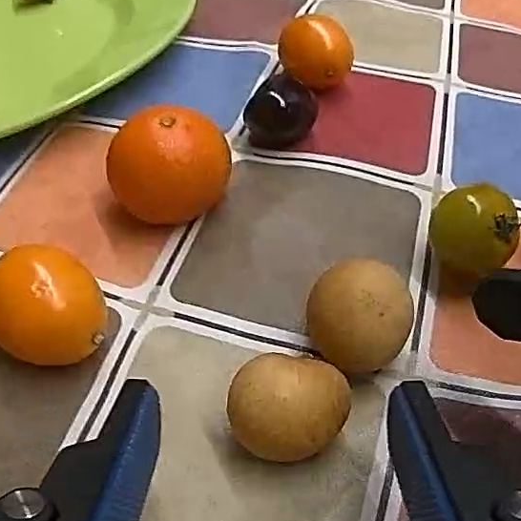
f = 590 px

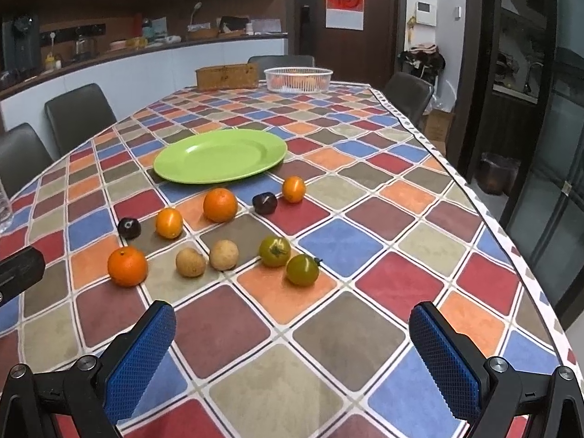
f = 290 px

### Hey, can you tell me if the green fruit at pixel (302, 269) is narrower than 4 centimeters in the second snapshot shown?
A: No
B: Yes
B: Yes

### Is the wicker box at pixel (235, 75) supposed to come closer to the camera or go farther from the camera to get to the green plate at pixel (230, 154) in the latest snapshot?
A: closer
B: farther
A: closer

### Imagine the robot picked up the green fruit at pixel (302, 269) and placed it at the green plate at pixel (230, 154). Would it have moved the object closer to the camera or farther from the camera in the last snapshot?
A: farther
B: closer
A: farther

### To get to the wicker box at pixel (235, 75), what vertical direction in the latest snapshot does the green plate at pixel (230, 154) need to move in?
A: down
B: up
B: up

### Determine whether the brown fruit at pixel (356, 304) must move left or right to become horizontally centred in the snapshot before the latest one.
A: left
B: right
A: left

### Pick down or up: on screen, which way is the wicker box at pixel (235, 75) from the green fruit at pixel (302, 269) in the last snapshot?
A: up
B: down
A: up

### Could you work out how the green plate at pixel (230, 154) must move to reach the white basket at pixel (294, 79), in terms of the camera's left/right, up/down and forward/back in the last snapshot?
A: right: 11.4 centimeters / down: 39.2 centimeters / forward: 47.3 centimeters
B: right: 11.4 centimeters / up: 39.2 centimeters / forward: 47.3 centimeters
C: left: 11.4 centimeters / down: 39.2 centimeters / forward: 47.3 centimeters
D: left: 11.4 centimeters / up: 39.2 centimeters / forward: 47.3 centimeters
B: right: 11.4 centimeters / up: 39.2 centimeters / forward: 47.3 centimeters

